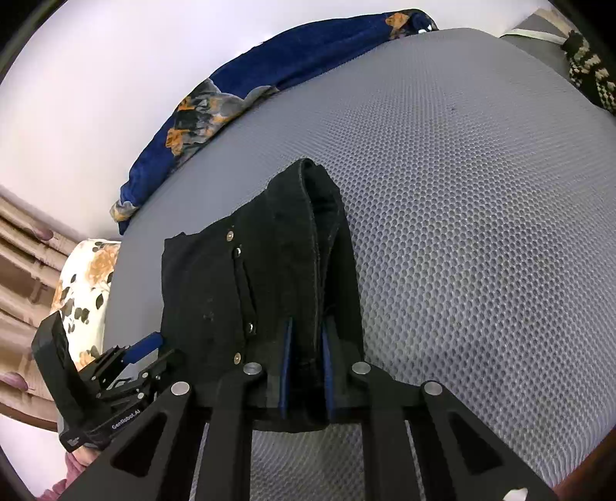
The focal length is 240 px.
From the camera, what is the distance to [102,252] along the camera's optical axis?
24.93 inches

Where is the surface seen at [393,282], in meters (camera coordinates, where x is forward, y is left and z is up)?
(0.154, -0.059, -0.014)

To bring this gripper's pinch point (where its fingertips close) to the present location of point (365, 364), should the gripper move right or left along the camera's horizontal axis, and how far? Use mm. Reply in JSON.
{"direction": "right", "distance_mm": 20}

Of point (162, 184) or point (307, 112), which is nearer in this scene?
point (307, 112)

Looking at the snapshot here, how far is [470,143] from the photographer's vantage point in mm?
153

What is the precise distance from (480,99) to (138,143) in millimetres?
773

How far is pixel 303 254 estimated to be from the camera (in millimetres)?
132

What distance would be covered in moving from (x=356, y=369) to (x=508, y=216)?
0.497ft

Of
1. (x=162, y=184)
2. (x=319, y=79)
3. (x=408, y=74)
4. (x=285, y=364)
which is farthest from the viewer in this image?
(x=162, y=184)

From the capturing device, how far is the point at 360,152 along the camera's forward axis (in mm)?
213

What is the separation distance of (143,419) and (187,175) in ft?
1.661

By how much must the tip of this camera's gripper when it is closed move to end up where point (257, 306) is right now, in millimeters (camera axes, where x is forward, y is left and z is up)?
(26, 34, 6)

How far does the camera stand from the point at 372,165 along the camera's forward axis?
0.659 feet

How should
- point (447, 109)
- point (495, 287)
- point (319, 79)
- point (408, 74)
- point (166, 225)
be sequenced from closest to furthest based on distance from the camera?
point (495, 287)
point (447, 109)
point (408, 74)
point (319, 79)
point (166, 225)

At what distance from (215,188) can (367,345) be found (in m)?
0.317

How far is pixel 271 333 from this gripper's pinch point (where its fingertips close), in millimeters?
28

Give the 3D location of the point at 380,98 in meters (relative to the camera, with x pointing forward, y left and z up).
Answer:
(0.232, -0.091, 0.201)

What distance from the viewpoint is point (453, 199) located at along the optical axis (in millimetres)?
150

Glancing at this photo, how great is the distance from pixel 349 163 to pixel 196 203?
0.269 m

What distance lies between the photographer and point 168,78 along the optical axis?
0.363 m

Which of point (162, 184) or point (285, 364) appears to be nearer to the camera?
point (285, 364)

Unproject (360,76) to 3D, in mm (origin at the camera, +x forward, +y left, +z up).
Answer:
(276, -82, 284)

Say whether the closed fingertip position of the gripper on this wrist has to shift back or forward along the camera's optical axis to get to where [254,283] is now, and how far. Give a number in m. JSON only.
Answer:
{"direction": "forward", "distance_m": 0.031}

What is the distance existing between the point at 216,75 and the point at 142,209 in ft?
1.448

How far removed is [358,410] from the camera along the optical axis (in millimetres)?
62

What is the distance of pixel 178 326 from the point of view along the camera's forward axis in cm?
22.4

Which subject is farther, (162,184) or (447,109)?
(162,184)
